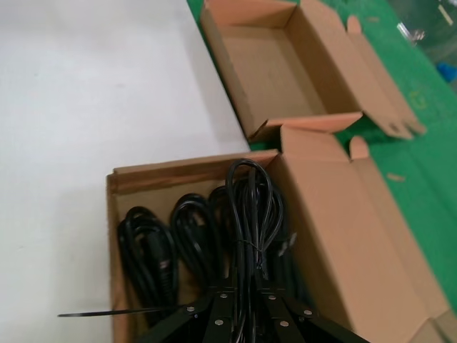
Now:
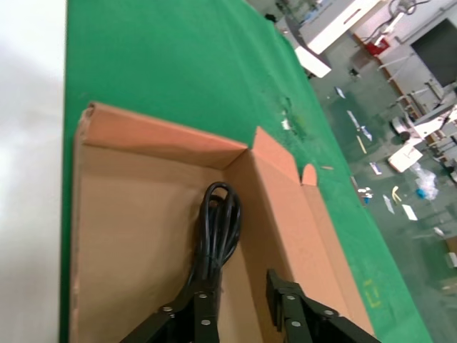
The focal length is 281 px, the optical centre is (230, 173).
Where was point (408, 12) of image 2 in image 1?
out of view
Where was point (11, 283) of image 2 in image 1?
[202, 76]
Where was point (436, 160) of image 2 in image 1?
out of view
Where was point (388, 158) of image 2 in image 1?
out of view
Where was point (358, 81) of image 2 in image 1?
out of view
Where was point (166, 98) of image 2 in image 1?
out of view
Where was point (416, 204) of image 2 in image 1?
out of view
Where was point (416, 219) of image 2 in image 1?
out of view
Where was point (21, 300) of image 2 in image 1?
[208, 82]
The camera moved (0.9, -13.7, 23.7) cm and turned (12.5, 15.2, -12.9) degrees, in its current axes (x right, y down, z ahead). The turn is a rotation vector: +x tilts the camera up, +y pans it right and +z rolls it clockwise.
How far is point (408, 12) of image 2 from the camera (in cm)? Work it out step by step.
In image 1: out of view, so can't triangulate
Estimated depth ≈ 250.7 cm
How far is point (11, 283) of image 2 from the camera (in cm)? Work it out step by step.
In image 1: (202, 76)
Lens distortion: small
With the camera's turn undone = (202, 76) rotated by (-12.5, -15.2, 12.9) degrees = (143, 125)
Shift in y = 125 - 283 = -158 px
Pixels from centre = 125 - 173 = -48 px
Depth = (focal length × move down - pixels from centre × move ahead) / shift = (281 × (-13.7) - (-48) × 23.7) / (-158) = (-3849.7 - (-1137.6)) / (-158) = -2712.1 / (-158) = 17.2 cm
